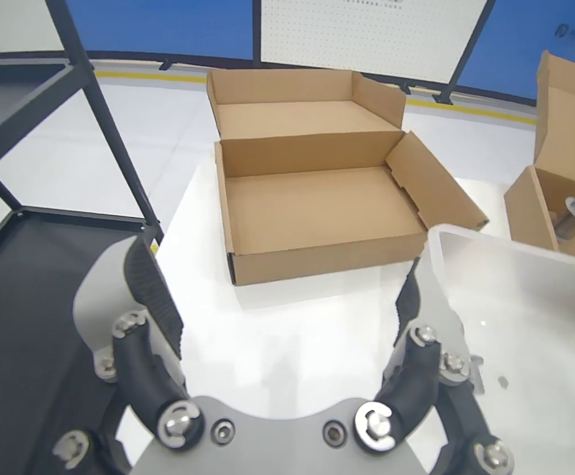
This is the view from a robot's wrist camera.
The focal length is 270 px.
Please report the distance between the lens and the spot at (70, 245). In millimeters, please. Digits only. -> 541
How much distance separates the camera from the spot at (54, 82)? In millimeters, please. Digits only. -> 299
need distance the spot at (70, 245) to the spot at (411, 74)
In millimeters, please. Digits only. -> 2140
What's the depth to the spot at (509, 210)? In millimeters, please. Digits only. -> 450
